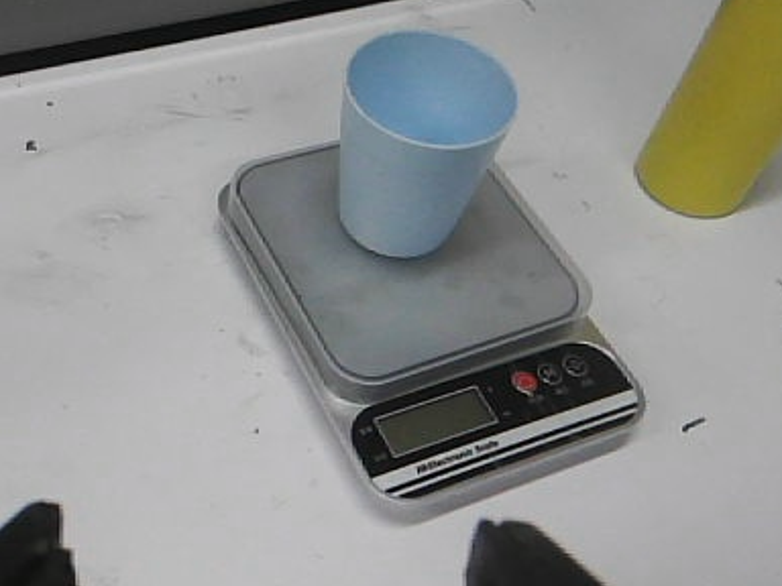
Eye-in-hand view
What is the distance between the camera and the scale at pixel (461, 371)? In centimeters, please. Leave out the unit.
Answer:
46.1
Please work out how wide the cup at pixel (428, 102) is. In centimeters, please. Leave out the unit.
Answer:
6.8
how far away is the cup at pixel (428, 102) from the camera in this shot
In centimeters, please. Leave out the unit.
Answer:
45.9
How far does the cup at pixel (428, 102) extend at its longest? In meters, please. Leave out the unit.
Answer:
0.099
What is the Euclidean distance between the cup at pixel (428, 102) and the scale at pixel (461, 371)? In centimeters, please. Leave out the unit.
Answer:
12.4
